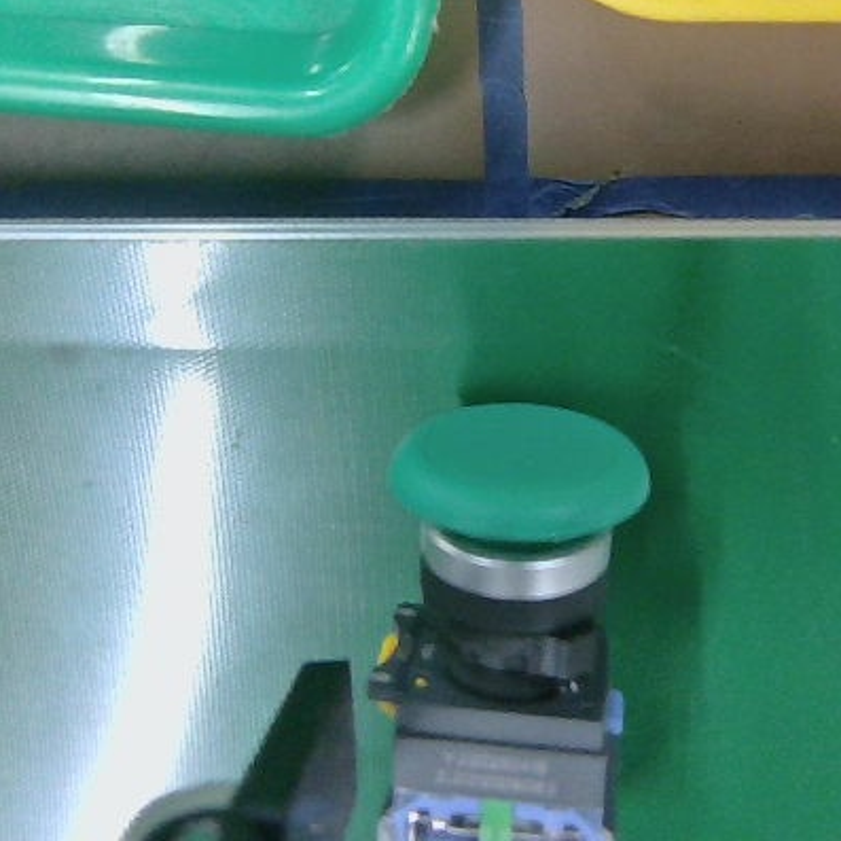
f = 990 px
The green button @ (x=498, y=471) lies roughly 42 mm from the fingertips.
